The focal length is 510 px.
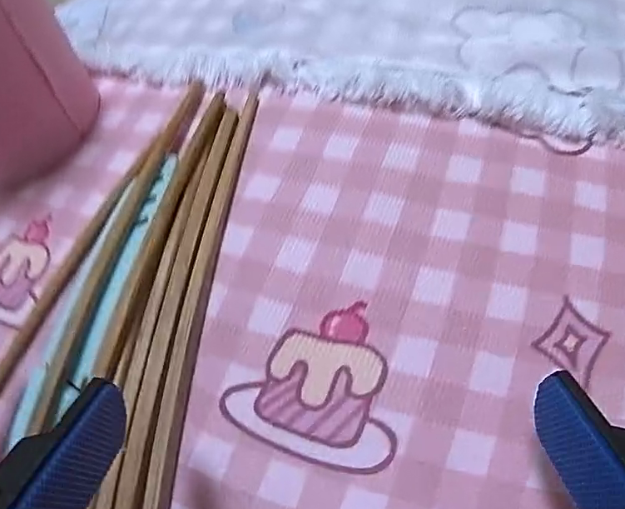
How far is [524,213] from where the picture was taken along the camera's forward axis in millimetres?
167

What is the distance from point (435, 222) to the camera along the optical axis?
0.173m

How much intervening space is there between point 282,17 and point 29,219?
0.534 ft

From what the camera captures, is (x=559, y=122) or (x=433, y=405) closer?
(x=433, y=405)

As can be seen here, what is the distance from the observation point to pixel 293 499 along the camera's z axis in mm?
135

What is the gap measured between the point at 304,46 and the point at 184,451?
0.603 ft

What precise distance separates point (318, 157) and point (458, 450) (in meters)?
0.119

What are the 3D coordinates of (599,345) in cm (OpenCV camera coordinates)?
(8.8, 2.9, 13.9)

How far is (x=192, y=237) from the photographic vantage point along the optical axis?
0.599ft

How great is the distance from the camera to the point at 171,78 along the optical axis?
238 mm

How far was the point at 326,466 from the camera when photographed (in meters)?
0.138

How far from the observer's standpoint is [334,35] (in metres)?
0.233

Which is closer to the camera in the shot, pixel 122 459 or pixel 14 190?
pixel 122 459

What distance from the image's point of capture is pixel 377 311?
0.161 metres

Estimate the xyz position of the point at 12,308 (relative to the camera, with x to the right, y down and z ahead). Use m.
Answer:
(-0.126, 0.024, 0.189)

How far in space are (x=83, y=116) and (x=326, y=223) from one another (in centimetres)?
14.2

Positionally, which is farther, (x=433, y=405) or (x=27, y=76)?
(x=27, y=76)

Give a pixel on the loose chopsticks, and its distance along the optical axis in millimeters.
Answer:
(170,304), 169 millimeters
